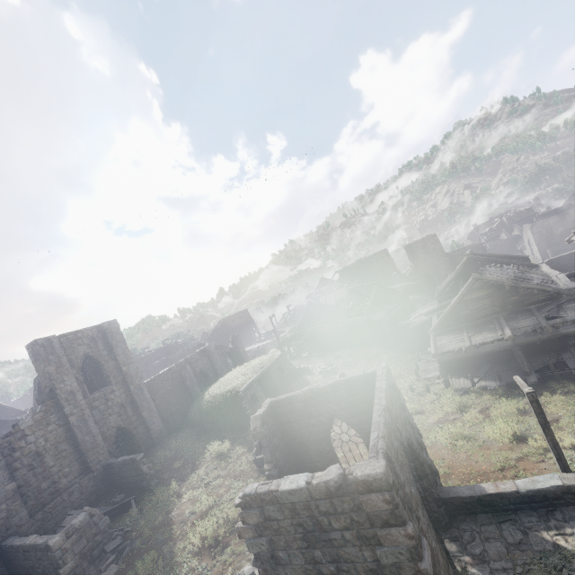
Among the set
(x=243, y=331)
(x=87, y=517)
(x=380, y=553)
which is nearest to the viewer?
(x=380, y=553)

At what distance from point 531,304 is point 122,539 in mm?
27073

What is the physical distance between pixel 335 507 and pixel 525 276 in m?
23.2

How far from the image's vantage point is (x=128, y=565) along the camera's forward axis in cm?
1300

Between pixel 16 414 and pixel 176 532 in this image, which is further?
pixel 16 414

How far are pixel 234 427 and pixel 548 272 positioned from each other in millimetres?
27657

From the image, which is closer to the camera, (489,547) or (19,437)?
(489,547)

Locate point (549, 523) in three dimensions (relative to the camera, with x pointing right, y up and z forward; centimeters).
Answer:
(795, -716, 873)

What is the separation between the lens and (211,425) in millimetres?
23125

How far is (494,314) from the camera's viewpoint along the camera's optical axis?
1989 cm

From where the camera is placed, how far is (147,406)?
78.4 feet

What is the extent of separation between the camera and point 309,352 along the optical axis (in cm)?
3891

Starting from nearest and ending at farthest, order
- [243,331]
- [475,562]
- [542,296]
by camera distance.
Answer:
[475,562] < [542,296] < [243,331]

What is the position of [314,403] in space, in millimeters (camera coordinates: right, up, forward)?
(1212, -5147, 12719)

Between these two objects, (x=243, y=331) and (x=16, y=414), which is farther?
(x=243, y=331)

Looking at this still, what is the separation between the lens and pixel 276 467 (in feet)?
39.0

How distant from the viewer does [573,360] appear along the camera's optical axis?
16.9 m

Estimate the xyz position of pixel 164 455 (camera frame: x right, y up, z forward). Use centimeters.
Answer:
(-908, -1241, 2130)

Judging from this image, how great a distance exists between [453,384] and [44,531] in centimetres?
2653

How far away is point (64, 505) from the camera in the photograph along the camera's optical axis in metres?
17.2

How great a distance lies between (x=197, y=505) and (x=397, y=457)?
520 inches

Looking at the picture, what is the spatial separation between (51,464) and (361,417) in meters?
19.2

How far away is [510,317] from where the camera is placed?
19.1 metres
